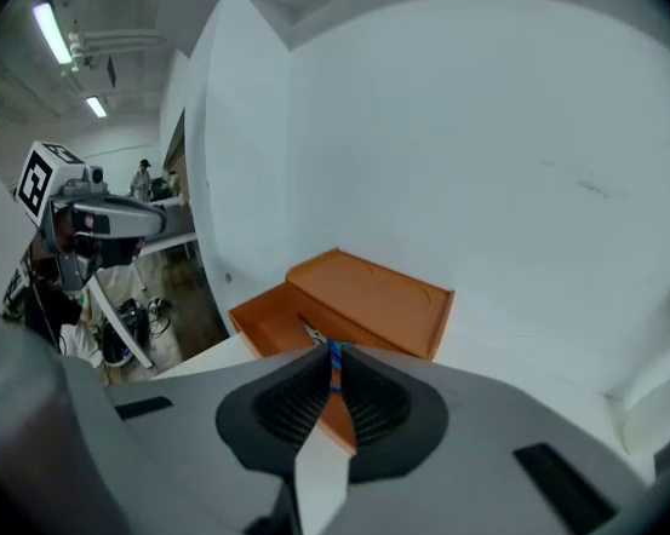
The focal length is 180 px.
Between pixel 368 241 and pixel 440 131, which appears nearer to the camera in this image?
pixel 440 131

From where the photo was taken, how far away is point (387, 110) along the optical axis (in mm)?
254

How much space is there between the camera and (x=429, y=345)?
0.704 ft

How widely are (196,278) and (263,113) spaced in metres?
1.98

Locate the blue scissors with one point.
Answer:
(336,369)

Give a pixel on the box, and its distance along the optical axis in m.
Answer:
(361, 299), 0.292 m

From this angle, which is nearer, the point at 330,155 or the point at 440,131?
the point at 440,131

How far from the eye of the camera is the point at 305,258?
534 mm

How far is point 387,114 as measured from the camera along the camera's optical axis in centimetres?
25.7

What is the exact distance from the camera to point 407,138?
0.26 m

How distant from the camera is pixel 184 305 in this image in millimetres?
1376

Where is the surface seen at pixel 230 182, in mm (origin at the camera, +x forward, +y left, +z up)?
(369, 247, 199)

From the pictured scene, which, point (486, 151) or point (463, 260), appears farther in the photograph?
point (463, 260)

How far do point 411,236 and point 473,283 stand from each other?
139 millimetres

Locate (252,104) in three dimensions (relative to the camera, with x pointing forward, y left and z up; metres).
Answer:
(0.316, 0.197, 0.384)

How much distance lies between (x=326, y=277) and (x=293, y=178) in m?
0.30

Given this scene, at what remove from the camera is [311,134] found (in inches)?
14.50

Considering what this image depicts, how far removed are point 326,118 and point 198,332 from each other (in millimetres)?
1575

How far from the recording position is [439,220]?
27.8 centimetres
